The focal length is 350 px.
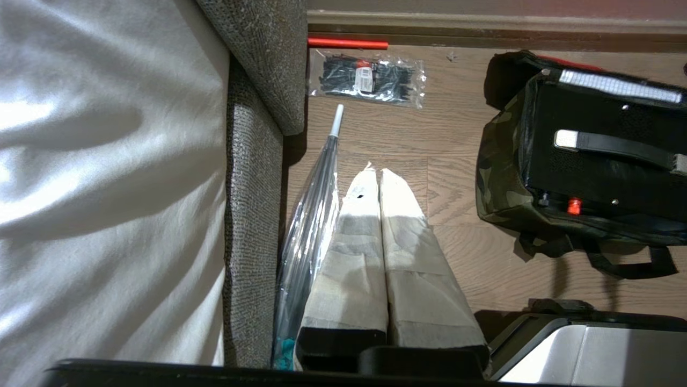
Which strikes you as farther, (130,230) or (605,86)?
(605,86)

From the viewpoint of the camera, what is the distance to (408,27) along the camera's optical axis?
675 millimetres

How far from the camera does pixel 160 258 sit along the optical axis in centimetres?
21.6

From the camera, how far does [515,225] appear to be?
61.6 centimetres

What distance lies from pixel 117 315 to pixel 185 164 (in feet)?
0.36

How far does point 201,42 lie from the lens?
275mm

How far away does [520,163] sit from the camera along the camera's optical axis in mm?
523

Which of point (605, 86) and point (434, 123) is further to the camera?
point (434, 123)

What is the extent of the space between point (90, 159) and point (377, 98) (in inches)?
23.98

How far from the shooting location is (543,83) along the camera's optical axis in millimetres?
540

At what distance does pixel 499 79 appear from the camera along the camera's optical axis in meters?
0.65

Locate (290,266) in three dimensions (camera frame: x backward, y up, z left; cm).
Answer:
(-60.5, -11.8, 8.4)

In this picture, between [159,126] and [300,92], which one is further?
[300,92]

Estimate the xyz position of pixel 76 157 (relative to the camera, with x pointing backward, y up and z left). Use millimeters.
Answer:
(-156, 18, 117)

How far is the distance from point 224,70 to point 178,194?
5.65 inches

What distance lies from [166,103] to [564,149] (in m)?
0.54

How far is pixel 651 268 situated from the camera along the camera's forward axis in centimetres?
55.5
